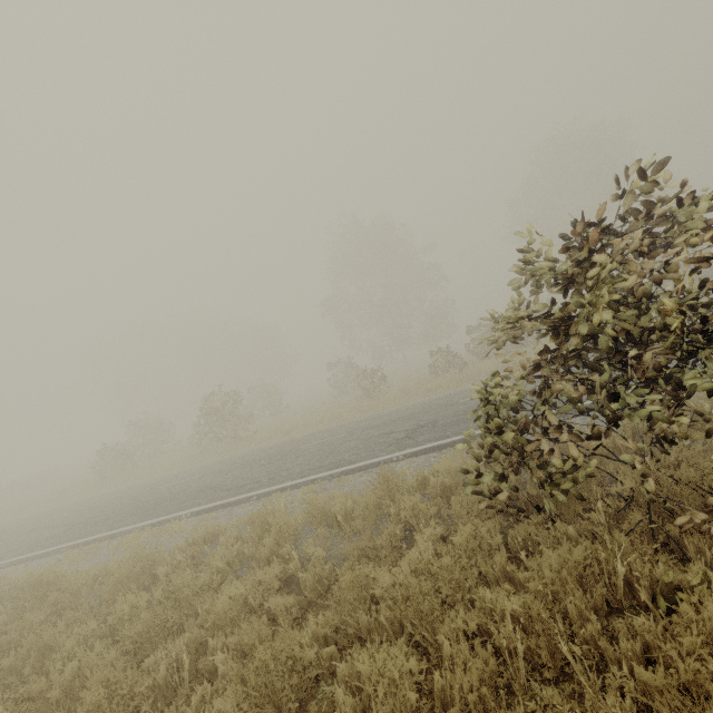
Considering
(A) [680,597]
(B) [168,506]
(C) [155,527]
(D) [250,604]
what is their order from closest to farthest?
(A) [680,597] → (D) [250,604] → (C) [155,527] → (B) [168,506]

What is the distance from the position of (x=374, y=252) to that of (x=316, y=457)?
28.6 metres

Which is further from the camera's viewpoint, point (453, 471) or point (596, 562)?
point (453, 471)

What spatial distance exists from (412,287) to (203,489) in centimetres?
3442

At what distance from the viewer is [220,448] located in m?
21.2

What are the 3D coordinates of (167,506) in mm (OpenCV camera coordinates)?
(-5616, 4456, 10602)

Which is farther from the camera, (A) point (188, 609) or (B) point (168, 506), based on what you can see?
(B) point (168, 506)

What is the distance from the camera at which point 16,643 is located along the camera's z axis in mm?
5012

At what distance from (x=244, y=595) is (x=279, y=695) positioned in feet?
5.38

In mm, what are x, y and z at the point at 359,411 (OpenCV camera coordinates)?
(145, 2876, 18594)

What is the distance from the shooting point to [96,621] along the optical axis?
533 cm

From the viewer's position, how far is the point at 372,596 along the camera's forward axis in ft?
14.5

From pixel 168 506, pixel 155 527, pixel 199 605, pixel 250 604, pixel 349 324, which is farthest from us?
pixel 349 324

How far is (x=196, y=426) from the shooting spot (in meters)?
20.7

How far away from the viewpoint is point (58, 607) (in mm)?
5086

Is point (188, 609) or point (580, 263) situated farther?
point (188, 609)

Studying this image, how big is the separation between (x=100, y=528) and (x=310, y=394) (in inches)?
1339

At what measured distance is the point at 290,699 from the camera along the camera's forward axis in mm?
3230

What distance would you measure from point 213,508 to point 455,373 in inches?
498

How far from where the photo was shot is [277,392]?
101 feet

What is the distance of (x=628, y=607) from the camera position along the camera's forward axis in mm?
3195
